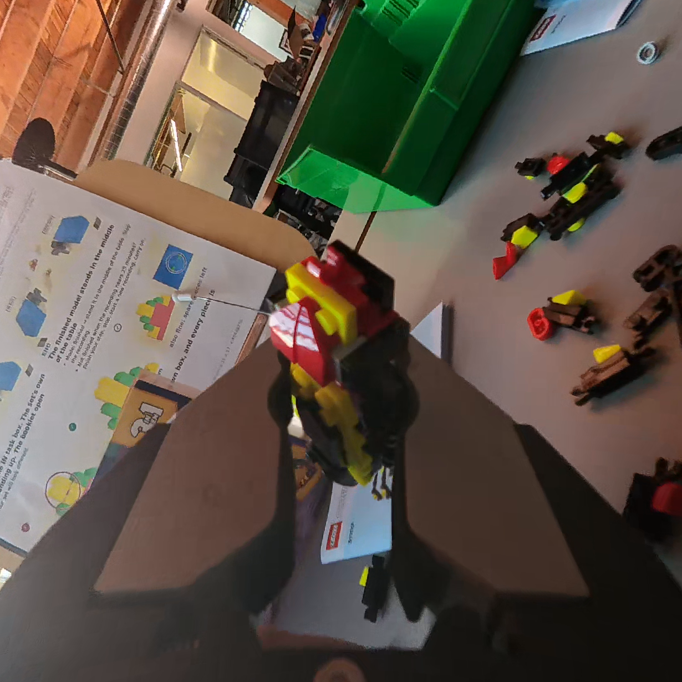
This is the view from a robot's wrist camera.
Is distance camera to the spot at (112,330) smaller than 20 centimeters? True or false?
=> False
Does the spot at (446,410) appear deeper in the image than the spot at (80,564)? True or false?
=> True
What's the depth to the spot at (615,295)? Give it in centimetres.
=> Close to 16.0 centimeters.
Report the depth value at the spot at (342,369). Give it in centimetres.
=> The depth is 9.6 centimeters.
So is the spot at (434,606) further from the camera than 10 centimeters, would you say? True or false?
=> False
